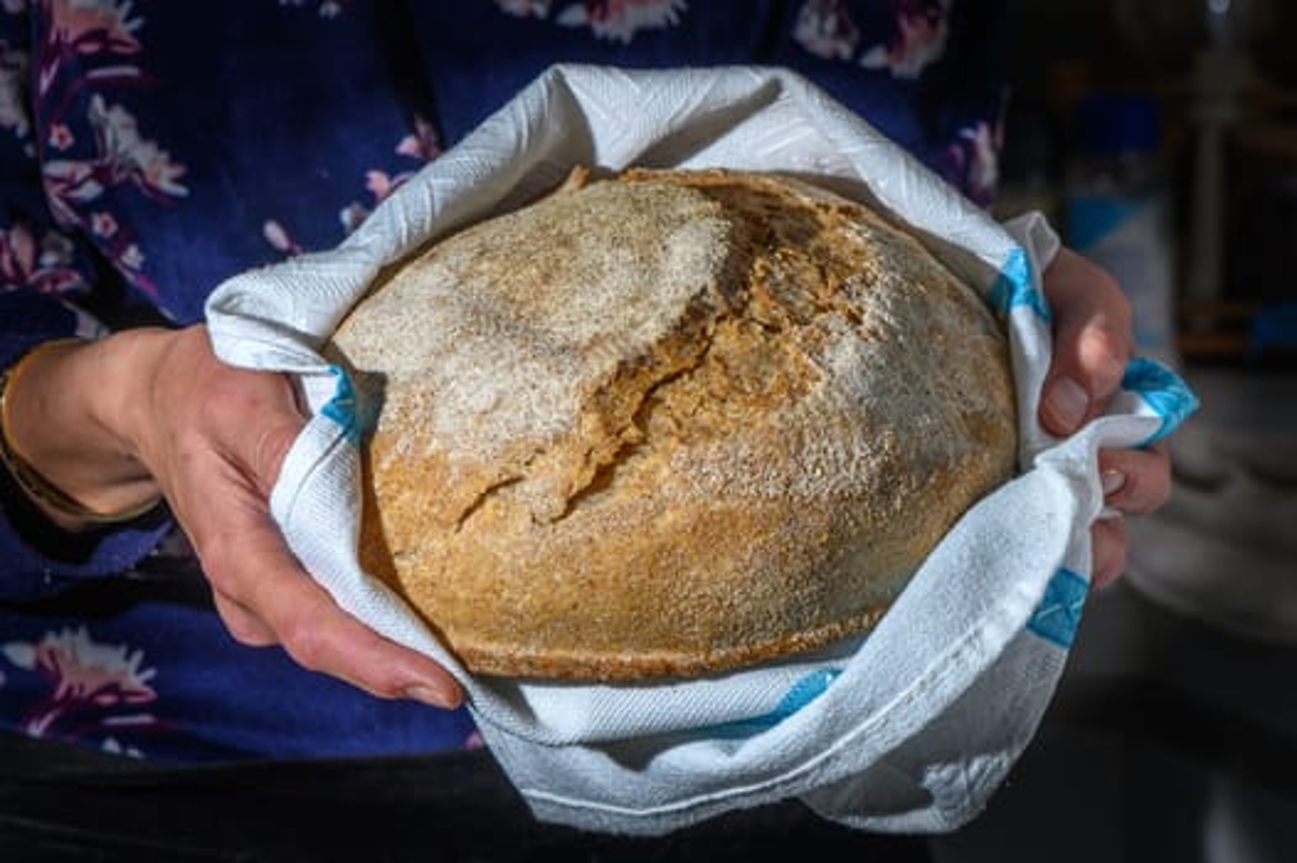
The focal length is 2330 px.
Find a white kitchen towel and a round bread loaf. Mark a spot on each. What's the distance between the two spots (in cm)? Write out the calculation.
White kitchen towel: at (792, 711), depth ~ 85.2 cm
Round bread loaf: at (669, 422), depth ~ 83.4 cm
Gap across the image ~ 11.5 cm
Depth gap = 85.2 - 83.4 = 1.8 cm
Distance = sqrt(gap across the image**2 + depth gap**2) = sqrt(11.5**2 + 1.8**2) = 11.6 cm
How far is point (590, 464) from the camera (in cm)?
82.1
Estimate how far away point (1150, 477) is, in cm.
96.7
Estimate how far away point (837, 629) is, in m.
0.854
